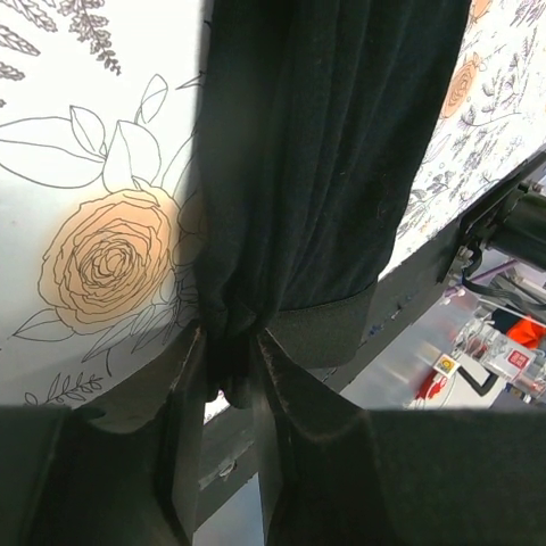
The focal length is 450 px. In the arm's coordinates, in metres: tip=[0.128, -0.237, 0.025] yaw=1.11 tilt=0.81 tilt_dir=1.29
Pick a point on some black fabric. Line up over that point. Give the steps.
Black fabric: at (324, 91)
Where the gripper would land: (206, 315)
Error right in the image ~ 0.014 m
Error up in the image ~ 0.080 m
Image right, in the arm's axes = (cos(yaw), sin(yaw)) = (cos(1.11), sin(1.11)) = (0.445, 0.896)
Image up, in the arm's axes = (-sin(yaw), cos(yaw)) = (-0.896, 0.445)
Move = error right * image right + error up * image up = 0.014 * (0.445, 0.896) + 0.080 * (-0.896, 0.445) = (-0.065, 0.048) m
Target = tip + move = (0.128, -0.237) + (-0.065, 0.048) = (0.063, -0.189) m
Length of the move = sqrt((-0.065)**2 + 0.048**2) = 0.081 m
Lined up already (within 0.02 m)? 0.081 >= 0.02, so no
